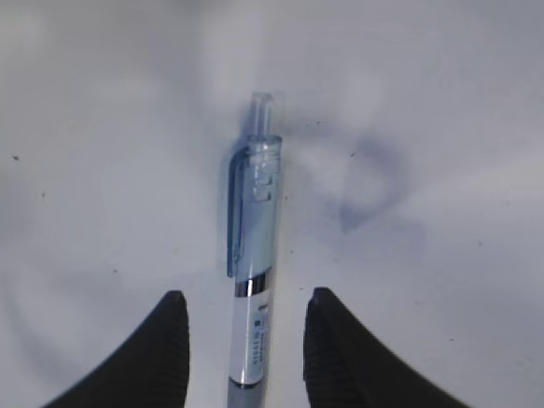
Centering the claw on the pen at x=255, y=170 means moving it 4 mm to the right and 26 mm up.
The remaining forward travel before the fingers are even with the pen is 31 mm.
